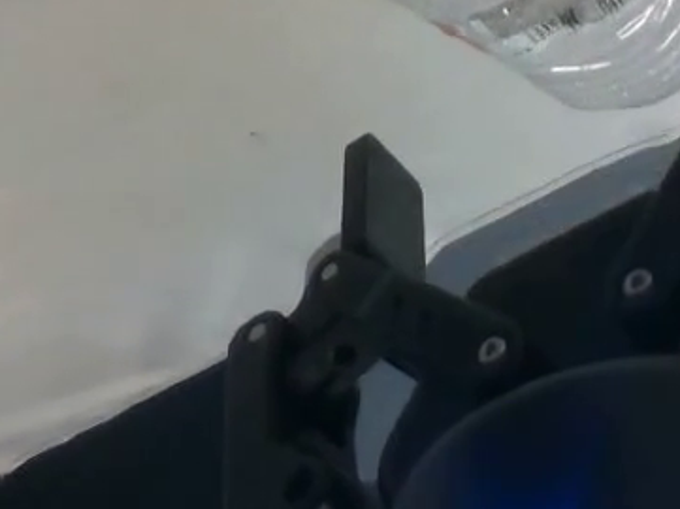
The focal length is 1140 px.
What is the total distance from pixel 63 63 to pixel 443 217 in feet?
1.289

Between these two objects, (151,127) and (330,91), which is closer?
(151,127)

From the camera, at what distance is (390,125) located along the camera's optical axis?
490 mm

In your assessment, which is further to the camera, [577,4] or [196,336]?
[196,336]

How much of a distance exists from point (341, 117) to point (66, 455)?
71.5cm

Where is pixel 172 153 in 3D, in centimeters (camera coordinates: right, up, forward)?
(-6.2, 3.7, 42.6)

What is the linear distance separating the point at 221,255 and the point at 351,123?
141 mm

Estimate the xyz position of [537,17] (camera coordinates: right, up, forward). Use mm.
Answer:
(45, 54, 257)

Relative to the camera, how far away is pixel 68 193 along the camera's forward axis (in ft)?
1.392

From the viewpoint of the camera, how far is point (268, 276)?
0.661m

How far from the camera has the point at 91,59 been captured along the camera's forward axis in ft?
1.089

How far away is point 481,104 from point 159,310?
23.1 centimetres

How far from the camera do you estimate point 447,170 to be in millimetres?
595

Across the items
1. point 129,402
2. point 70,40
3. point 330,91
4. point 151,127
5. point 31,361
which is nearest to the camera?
point 70,40

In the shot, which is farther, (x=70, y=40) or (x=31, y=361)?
(x=31, y=361)

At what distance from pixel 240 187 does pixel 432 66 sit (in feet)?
0.342

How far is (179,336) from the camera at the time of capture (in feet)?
2.370

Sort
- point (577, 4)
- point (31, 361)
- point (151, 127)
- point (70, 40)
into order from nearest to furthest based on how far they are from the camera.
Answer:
point (577, 4) → point (70, 40) → point (151, 127) → point (31, 361)

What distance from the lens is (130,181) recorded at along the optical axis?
17.20 inches

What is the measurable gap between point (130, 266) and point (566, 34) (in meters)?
0.316

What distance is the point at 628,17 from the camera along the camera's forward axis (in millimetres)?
275

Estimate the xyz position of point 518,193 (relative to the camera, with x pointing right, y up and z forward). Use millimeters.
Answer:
(111, 38, 704)

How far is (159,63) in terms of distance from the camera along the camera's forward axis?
35.1cm
